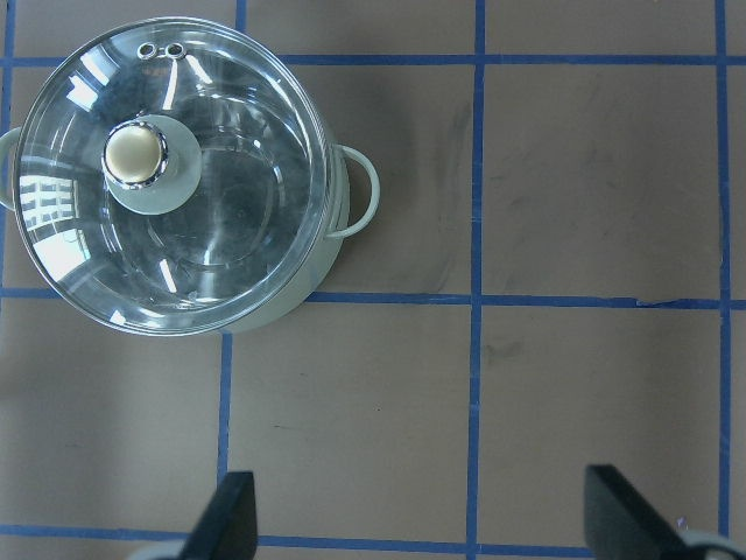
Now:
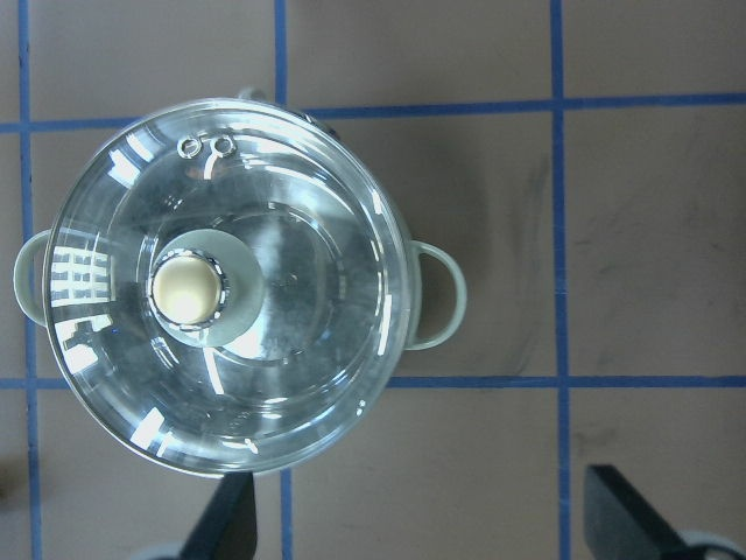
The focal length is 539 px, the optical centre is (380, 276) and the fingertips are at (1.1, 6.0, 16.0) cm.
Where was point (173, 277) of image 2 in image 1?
[123, 140]
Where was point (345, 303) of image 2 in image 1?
[284, 209]
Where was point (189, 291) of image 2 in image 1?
[134, 153]
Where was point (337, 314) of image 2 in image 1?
[278, 219]
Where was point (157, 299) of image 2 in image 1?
[107, 158]
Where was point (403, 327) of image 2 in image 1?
[323, 212]
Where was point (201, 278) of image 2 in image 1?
[147, 145]
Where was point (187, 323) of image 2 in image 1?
[128, 181]
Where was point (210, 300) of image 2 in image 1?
[152, 165]
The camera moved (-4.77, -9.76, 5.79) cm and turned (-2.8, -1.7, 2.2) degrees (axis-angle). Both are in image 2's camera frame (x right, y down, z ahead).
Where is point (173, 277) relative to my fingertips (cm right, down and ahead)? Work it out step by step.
In image 1: (123, 140)
Lens distortion: small
Corrected for the turn = (123, 140) rotated by (2.8, 1.7, -2.2) degrees = (134, 123)
Parallax in y = 123 - 277 = -154 px
Pixels from centre = 123 - 276 = -153 px
Depth = (focal length * move down - pixels from centre * move ahead) / parallax = (539 * (-9.76) - (-153) * 5.79) / (-154) = (-5260.64 - (-885.87)) / (-154) = -4374.77 / (-154) = 28.4 cm
Right of the camera = (x - centre x) * depth / focal length = (173 - 380) * 28.4 / 539 = -10.9 cm
Down from the camera = (y - centre y) * depth / focal length = (277 - 276) * 28.4 / 539 = 0.1 cm
From the fingertips = (right, down, depth) - fingertips = (-10.9, 0.1, 28.4) - (1.1, 6.0, 16.0) = (-12.0, -5.9, 12.4) cm
Between the fingers? no
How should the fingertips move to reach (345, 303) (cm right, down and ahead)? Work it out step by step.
In image 1: (284, 209)
Lens distortion: small
Corrected for the turn = (284, 209) rotated by (2.8, 1.7, -2.2) degrees = (297, 186)
Parallax in y = 186 - 303 = -117 px
Pixels from centre = 186 - 276 = -90 px
Depth = (focal length * move down - pixels from centre * move ahead) / parallax = (539 * (-9.76) - (-90) * 5.79) / (-117) = (-5260.64 - (-521.1)) / (-117) = -4739.54 / (-117) = 40.5 cm
Right of the camera = (x - centre x) * depth / focal length = (345 - 380) * 40.5 / 539 = -2.6 cm
Down from the camera = (y - centre y) * depth / focal length = (303 - 276) * 40.5 / 539 = 2.0 cm
From the fingertips = (right, down, depth) - fingertips = (-2.6, 2.0, 40.5) - (1.1, 6.0, 16.0) = (-3.7, -4.0, 24.5) cm
Between the fingers? no
